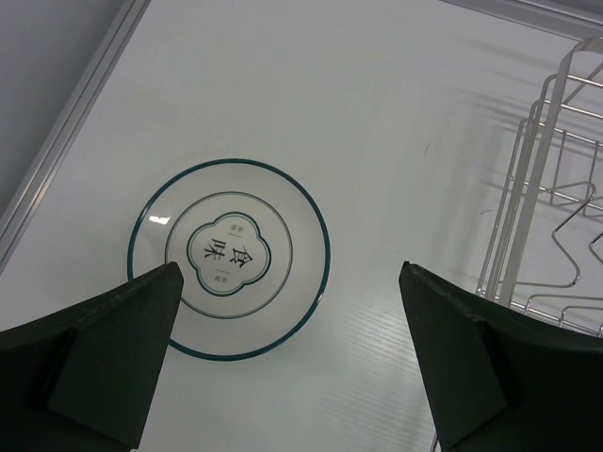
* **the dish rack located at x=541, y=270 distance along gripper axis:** 10 centimetres
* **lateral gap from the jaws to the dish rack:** right 23 centimetres
